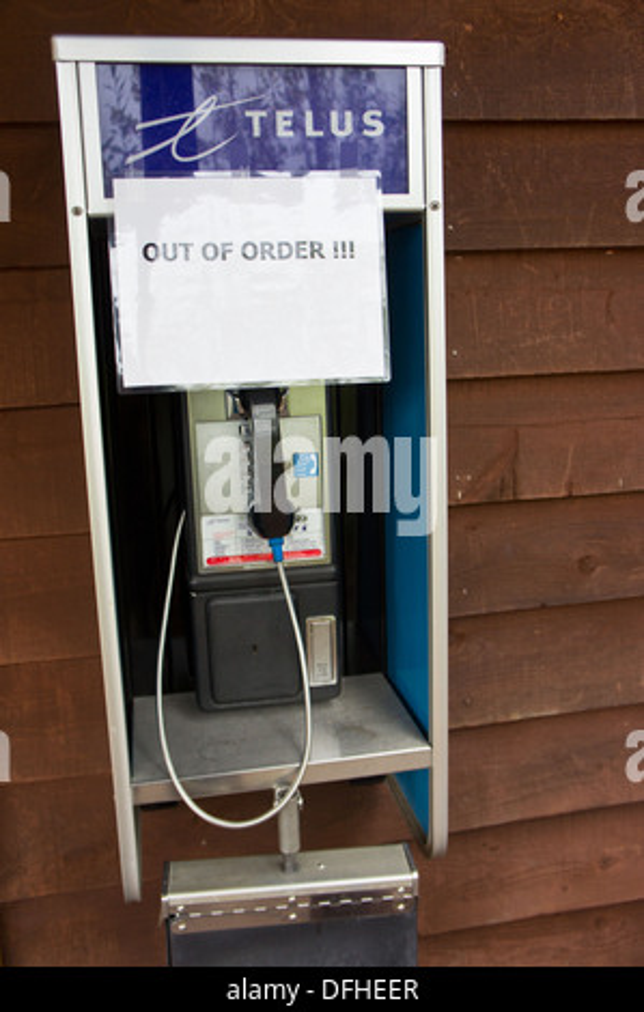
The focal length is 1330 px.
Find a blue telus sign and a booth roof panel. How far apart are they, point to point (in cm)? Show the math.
Blue telus sign: pixel (253, 119), depth ≈ 139.0 cm
Booth roof panel: pixel (242, 52), depth ≈ 136.7 cm
Gap in the image plane ≈ 6.3 cm
Depth gap = 139.0 − 136.7 = 2.3 cm
Total distance = √(gap in the image plane² + depth gap²) = √(6.3² + 2.3²) = 6.7 cm
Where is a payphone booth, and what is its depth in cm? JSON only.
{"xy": [261, 438], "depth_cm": 149.6}
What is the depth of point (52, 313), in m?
1.693
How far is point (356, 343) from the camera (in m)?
1.444
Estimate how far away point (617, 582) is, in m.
1.915
